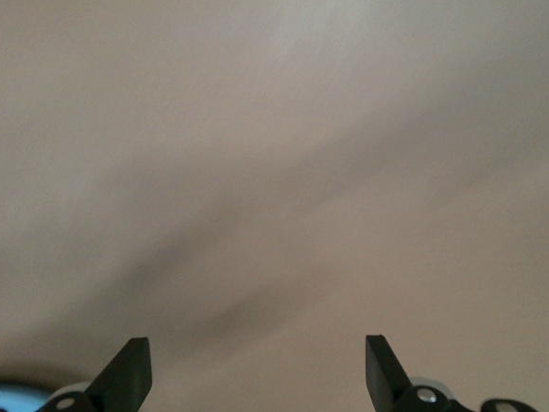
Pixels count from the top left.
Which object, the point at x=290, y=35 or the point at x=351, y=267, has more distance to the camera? The point at x=351, y=267
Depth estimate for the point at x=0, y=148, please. Approximately 25.8 centimeters
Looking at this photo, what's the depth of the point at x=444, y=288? Approximately 30.4 centimeters
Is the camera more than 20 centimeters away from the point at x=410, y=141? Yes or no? Yes
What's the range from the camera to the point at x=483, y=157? Approximately 27.6 centimeters
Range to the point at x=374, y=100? Approximately 26.2 centimeters
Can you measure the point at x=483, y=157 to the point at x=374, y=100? Approximately 9.8 centimeters
